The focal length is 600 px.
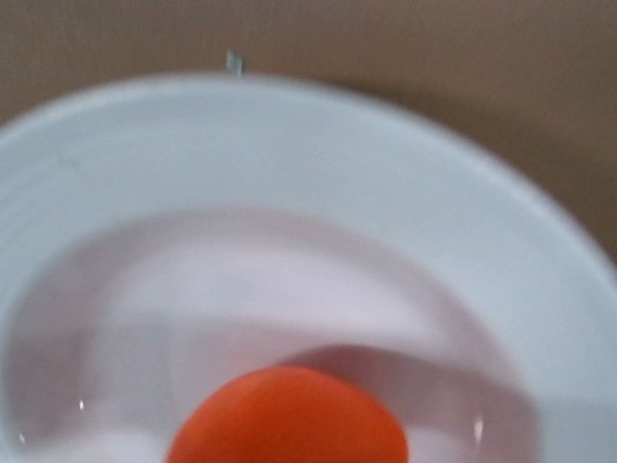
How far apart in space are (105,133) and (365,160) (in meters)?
0.056

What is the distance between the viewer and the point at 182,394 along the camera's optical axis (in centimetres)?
18.4

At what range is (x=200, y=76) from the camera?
153mm

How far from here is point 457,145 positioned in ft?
0.401

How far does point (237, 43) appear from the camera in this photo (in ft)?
0.488

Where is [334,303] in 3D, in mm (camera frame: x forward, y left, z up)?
(162, -7, -20)

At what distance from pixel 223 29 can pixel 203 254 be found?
0.056 metres

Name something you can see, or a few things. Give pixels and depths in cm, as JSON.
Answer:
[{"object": "plate", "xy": [17, 246], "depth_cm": 15.2}]

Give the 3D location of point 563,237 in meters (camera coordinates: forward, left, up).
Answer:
(0.127, -0.055, -0.001)

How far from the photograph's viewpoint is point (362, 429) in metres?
0.152

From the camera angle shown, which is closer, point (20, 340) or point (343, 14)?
point (343, 14)

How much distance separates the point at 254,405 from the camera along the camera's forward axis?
0.153 meters

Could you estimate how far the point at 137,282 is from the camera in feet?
0.538

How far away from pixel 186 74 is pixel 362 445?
0.105 meters

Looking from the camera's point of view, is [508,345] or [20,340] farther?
[20,340]

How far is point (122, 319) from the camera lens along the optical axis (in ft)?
0.558

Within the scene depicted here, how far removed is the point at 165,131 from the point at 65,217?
3.7cm
